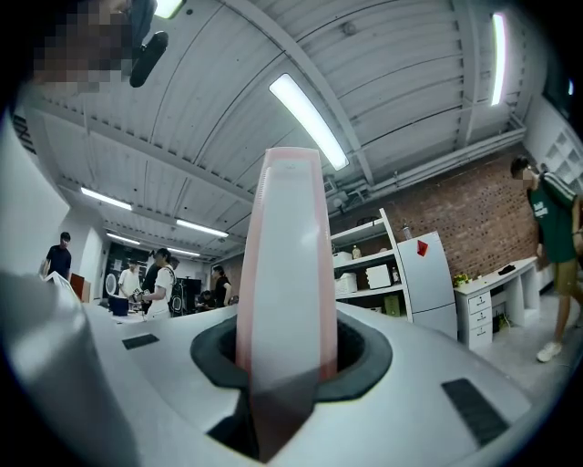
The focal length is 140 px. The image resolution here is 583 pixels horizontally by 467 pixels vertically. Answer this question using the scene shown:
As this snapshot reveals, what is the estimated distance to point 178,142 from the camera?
4.600 ft

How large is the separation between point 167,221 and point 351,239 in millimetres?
4385

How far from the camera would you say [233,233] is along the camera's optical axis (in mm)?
4177

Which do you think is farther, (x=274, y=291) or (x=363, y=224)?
(x=363, y=224)

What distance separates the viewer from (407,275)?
133.3 centimetres

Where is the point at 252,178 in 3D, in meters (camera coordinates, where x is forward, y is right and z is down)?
(2.289, -0.687, -0.950)

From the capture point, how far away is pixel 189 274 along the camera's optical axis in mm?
5384

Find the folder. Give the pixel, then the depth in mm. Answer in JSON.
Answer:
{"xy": [289, 265], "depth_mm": 67}

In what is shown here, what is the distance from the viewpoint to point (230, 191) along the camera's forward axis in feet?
7.430

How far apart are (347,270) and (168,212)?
433.3 cm

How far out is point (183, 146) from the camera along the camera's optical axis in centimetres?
148.0

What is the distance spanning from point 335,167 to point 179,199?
122.12 inches

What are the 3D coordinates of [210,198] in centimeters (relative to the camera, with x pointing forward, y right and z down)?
(262.2, -170.6, -71.3)

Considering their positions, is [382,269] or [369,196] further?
[369,196]

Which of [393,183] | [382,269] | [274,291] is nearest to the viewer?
[274,291]

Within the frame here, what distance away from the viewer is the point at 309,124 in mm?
1152

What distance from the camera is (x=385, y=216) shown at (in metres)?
1.630

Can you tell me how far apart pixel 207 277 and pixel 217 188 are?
574.8 centimetres
